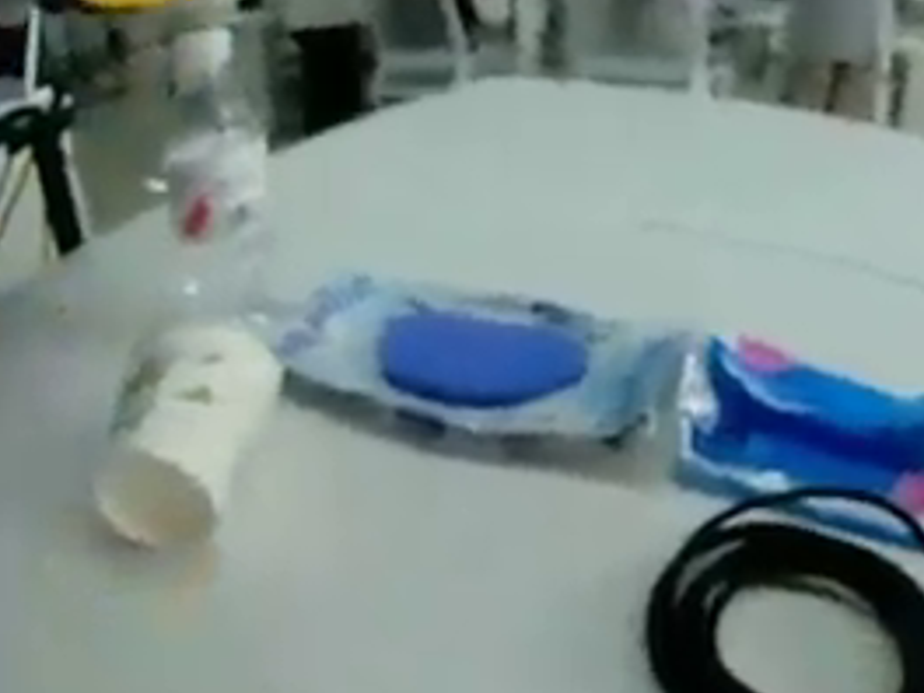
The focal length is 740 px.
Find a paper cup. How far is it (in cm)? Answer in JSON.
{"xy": [197, 393], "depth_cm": 25.9}
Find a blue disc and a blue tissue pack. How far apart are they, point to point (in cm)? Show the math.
Blue disc: at (463, 358), depth ≈ 35.8 cm
Blue tissue pack: at (775, 425), depth ≈ 31.2 cm
Difference in the image plane ≈ 14.4 cm
Depth difference = 35.8 - 31.2 = 4.6 cm
Straight-line distance = sqrt(difference in the image plane^2 + depth difference^2) = sqrt(14.4^2 + 4.6^2) = 15.1 cm
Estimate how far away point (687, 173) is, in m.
0.670
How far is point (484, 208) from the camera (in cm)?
57.6
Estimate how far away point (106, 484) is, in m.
0.244
